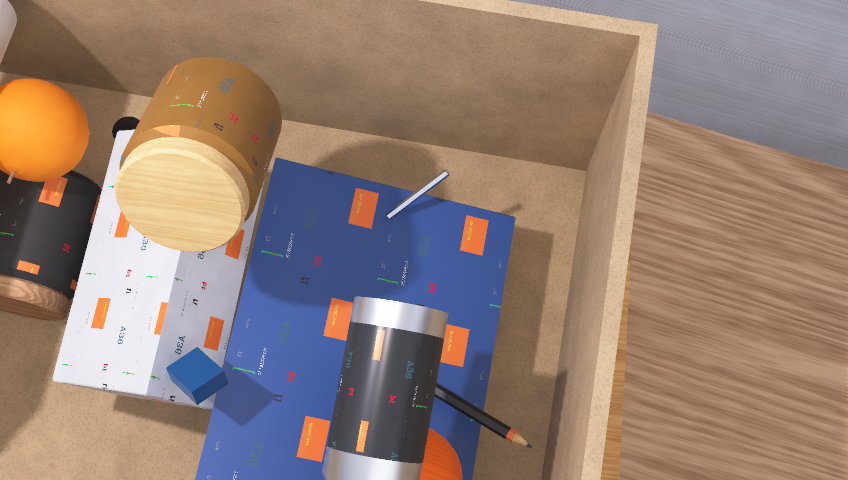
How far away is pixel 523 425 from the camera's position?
0.75m

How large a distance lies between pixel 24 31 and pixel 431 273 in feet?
1.18

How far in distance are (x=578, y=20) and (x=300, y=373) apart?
0.971 ft

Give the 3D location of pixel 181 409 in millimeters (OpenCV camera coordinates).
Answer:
(-183, 128, 754)

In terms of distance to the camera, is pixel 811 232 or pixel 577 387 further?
pixel 811 232

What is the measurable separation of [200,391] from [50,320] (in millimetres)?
209

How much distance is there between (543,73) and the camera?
0.67 meters

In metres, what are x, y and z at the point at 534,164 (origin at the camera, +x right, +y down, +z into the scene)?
(0.090, -0.061, 0.815)

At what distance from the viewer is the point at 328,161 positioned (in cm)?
81.7

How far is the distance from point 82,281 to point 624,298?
40.4 cm

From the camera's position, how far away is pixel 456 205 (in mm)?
739

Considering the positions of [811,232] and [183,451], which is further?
[811,232]

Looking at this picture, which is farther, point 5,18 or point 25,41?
point 25,41

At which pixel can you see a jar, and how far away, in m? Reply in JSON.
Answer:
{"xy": [199, 155], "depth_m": 0.547}

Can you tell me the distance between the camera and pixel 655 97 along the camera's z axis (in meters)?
1.10

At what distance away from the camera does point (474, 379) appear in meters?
0.71

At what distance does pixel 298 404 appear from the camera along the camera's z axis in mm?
677

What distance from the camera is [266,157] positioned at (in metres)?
0.60

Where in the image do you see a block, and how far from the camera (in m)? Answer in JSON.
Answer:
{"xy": [197, 375], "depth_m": 0.627}
